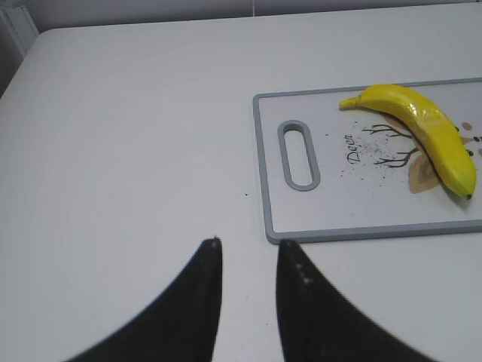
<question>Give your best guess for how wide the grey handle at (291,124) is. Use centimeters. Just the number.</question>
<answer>3.9</answer>
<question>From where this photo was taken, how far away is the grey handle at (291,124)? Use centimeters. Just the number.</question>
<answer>46.5</answer>
